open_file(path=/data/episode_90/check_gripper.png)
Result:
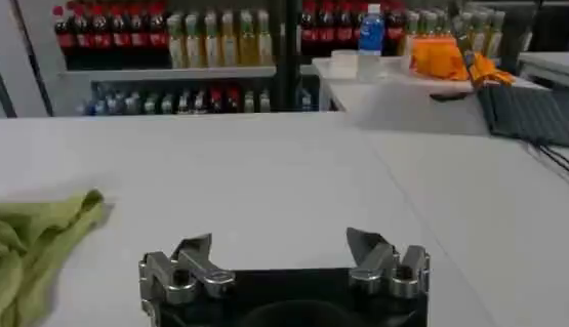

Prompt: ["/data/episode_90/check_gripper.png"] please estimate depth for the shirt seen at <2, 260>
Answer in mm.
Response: 329 mm

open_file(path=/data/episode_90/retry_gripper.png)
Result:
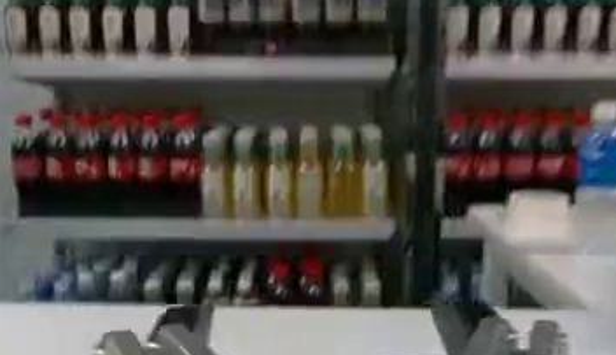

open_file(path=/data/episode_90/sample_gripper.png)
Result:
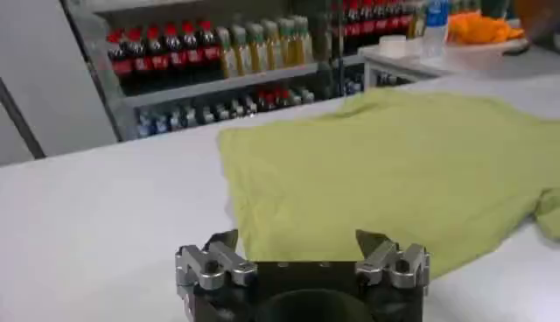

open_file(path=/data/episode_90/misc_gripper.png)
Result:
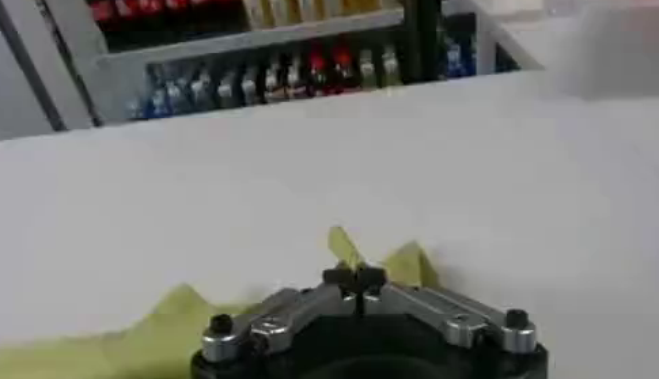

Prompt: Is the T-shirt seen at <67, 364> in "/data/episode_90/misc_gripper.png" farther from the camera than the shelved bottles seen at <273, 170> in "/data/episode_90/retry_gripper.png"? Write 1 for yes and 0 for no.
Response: 0

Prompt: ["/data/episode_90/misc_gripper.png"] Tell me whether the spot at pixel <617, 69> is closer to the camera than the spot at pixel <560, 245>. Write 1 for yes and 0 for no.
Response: 0

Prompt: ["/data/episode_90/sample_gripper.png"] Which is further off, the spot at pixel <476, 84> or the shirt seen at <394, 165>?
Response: the spot at pixel <476, 84>

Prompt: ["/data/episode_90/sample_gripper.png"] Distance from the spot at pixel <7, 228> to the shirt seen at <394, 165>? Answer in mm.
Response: 529 mm

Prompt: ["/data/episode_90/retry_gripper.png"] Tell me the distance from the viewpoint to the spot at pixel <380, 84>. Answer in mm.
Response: 1486 mm

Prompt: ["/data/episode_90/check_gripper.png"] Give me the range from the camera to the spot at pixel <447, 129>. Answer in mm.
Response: 688 mm

